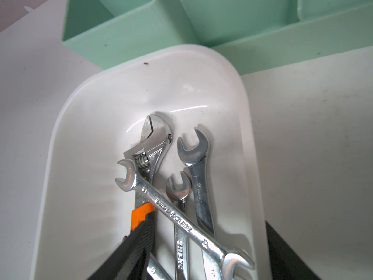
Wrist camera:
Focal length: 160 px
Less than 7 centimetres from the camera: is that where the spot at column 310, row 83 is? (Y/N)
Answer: N
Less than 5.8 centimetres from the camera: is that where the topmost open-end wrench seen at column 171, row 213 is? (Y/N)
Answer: N
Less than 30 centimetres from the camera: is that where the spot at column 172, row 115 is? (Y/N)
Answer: Y
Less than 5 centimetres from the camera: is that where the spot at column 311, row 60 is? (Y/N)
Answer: N
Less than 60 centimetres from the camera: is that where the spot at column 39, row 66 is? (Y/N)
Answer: Y
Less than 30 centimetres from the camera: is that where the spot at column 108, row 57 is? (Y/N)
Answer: Y
